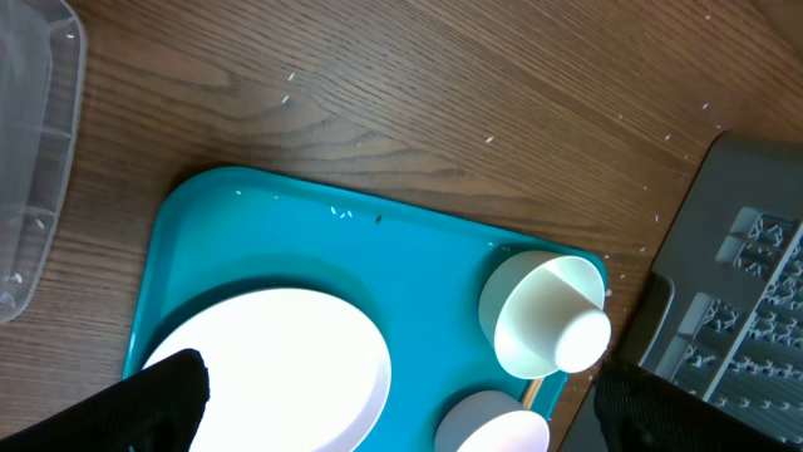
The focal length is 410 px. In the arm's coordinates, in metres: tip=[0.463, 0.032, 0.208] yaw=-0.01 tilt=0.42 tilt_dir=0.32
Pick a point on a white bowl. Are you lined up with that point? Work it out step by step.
White bowl: at (489, 425)
Spot straight below the gripper: (283, 188)
Error right in the image ≈ 0.156 m
Error up in the image ≈ -0.222 m
Image right, in the arm's axes = (cos(yaw), sin(yaw)) = (cos(-0.01), sin(-0.01)) = (1.000, -0.010)
Image up, in the arm's axes = (-sin(yaw), cos(yaw)) = (0.010, 1.000)
Move = error right * image right + error up * image up = 0.156 * (1.000, -0.010) + (-0.222) * (0.010, 1.000) = (0.154, -0.224) m
Target = tip + move = (0.463, 0.032) + (0.154, -0.224) = (0.617, -0.192) m
Length of the move = sqrt(0.154^2 + (-0.224)^2) = 0.272 m
Lined up (within 0.02 m)? 0.272 >= 0.02, so no
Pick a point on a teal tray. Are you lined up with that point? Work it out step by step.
Teal tray: at (257, 230)
Spot straight below the gripper: (283, 188)
Error right in the image ≈ -0.020 m
Error up in the image ≈ -0.028 m
Image right, in the arm's axes = (cos(yaw), sin(yaw)) = (cos(-0.01), sin(-0.01)) = (1.000, -0.010)
Image up, in the arm's axes = (-sin(yaw), cos(yaw)) = (0.010, 1.000)
Move = error right * image right + error up * image up = -0.020 * (1.000, -0.010) + (-0.028) * (0.010, 1.000) = (-0.020, -0.028) m
Target = tip + move = (0.463, 0.032) + (-0.020, -0.028) = (0.443, 0.004) m
Length of the move = sqrt((-0.020)^2 + (-0.028)^2) = 0.034 m
Lined up (within 0.02 m)? 0.034 >= 0.02, so no
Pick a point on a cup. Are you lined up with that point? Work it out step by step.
Cup: at (545, 322)
Spot straight below the gripper: (283, 188)
Error right in the image ≈ 0.180 m
Error up in the image ≈ -0.107 m
Image right, in the arm's axes = (cos(yaw), sin(yaw)) = (cos(-0.01), sin(-0.01)) = (1.000, -0.010)
Image up, in the arm's axes = (-sin(yaw), cos(yaw)) = (0.010, 1.000)
Move = error right * image right + error up * image up = 0.180 * (1.000, -0.010) + (-0.107) * (0.010, 1.000) = (0.179, -0.109) m
Target = tip + move = (0.463, 0.032) + (0.179, -0.109) = (0.642, -0.077) m
Length of the move = sqrt(0.179^2 + (-0.109)^2) = 0.210 m
Lined up (within 0.02 m)? 0.210 >= 0.02, so no
